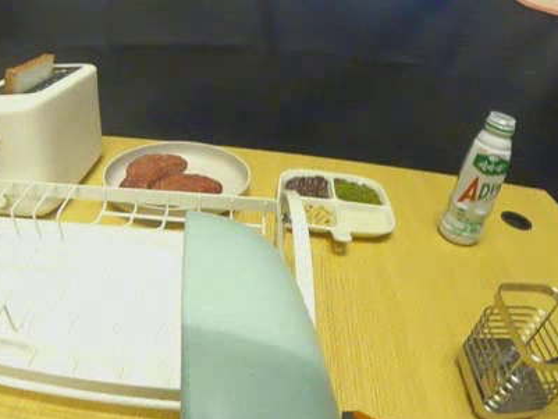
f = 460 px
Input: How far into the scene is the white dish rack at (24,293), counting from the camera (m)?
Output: That's 0.383 meters.
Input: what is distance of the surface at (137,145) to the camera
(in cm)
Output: I'd estimate 71.5 centimeters.
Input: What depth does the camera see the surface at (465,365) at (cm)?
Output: I'd estimate 35.2 centimeters.
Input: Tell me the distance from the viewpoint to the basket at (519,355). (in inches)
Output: Looks like 11.8 inches.
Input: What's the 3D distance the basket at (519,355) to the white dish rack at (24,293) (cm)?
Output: That's roughly 44.1 centimeters.
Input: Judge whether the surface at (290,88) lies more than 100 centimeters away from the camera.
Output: Nope.
